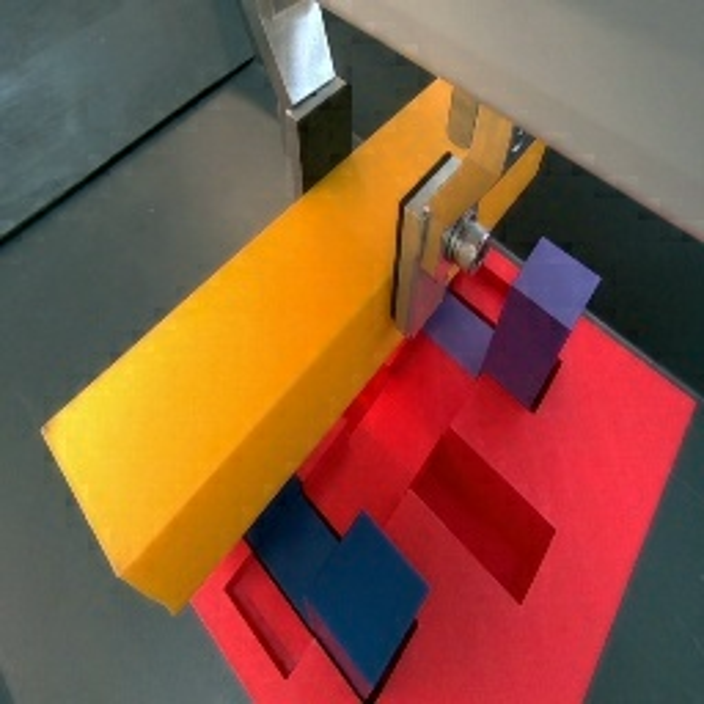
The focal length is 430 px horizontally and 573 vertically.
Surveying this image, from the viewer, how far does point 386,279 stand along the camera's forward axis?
121mm

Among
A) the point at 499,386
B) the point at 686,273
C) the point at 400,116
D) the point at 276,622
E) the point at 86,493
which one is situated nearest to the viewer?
the point at 86,493

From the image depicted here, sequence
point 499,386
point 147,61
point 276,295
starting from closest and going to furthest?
1. point 276,295
2. point 499,386
3. point 147,61

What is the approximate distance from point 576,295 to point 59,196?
1.329 feet

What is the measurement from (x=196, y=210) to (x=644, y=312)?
1.146ft

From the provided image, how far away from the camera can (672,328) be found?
0.285 metres

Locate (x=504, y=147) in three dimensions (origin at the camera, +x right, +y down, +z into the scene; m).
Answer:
(0.036, -0.035, 0.097)

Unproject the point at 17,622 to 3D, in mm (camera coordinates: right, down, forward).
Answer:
(-180, 113, 235)

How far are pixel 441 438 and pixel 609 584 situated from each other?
90 mm

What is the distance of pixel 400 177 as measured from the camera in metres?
0.141

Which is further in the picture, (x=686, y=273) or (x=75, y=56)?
(x=75, y=56)

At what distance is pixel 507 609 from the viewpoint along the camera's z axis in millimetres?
187

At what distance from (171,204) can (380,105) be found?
0.192 m

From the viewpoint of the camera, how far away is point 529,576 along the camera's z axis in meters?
0.206

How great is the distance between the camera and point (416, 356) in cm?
25.4

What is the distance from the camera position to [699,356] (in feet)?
0.921

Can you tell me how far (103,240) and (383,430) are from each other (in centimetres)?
27.2

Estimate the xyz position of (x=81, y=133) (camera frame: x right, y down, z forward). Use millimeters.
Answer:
(-233, -146, 377)

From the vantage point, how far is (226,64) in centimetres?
44.1

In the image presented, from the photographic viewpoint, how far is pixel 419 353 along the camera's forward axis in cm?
25.5

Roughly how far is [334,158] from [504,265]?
165 millimetres

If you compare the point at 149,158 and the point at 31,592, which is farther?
the point at 149,158

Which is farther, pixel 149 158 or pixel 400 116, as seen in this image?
pixel 149 158
